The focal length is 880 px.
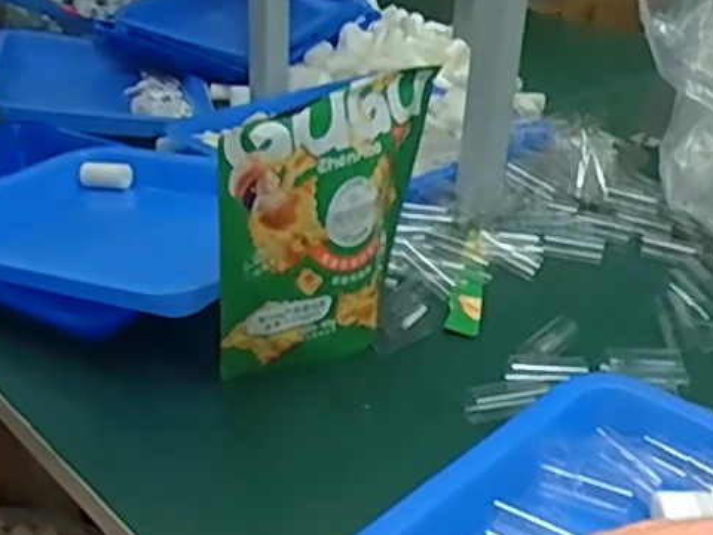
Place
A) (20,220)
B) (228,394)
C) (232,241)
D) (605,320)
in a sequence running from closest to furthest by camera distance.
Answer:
(232,241) < (228,394) < (605,320) < (20,220)

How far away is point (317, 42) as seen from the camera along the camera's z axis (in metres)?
1.063

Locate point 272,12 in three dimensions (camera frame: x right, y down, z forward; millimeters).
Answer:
(-87, -265, 933)

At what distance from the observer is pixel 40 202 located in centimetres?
73.8

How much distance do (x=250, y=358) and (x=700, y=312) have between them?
33.0cm

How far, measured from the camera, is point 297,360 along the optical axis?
1.827 feet

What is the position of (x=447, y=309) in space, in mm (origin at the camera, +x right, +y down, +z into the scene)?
(65, 30, 619)

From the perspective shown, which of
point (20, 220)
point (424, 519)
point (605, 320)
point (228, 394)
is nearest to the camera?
point (424, 519)

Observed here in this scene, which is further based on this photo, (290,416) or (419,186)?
(419,186)

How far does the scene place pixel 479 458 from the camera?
44.1cm

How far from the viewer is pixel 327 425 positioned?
0.573 metres

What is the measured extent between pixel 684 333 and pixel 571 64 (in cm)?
64.4

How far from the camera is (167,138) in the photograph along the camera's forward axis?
85.5 cm

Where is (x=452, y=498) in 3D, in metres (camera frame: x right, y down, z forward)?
(0.046, 0.110, 0.417)

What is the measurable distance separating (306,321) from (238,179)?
4.51 inches

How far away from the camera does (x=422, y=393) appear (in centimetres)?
59.0

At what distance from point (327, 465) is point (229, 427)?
0.073m

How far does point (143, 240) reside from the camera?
77.3 centimetres

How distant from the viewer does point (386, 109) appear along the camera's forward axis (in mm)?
538

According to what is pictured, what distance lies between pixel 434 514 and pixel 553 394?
0.402 feet

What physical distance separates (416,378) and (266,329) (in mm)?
115

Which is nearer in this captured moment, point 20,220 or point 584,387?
point 584,387
